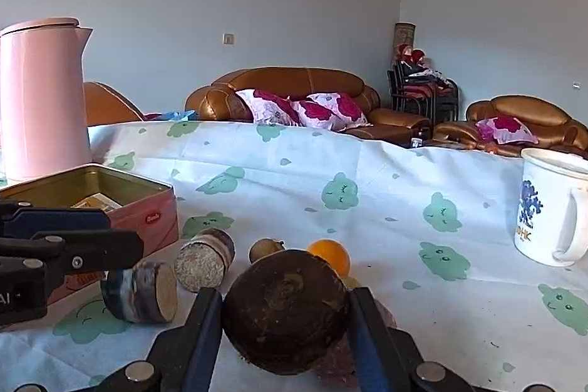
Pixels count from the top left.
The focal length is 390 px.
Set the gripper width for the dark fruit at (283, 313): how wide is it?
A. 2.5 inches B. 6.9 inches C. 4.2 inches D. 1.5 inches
D.
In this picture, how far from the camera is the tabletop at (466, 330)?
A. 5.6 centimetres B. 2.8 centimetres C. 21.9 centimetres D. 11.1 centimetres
C.
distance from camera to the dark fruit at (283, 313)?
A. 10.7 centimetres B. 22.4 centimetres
A.
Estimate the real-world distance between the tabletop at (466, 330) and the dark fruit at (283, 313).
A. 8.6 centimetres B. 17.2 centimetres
B.
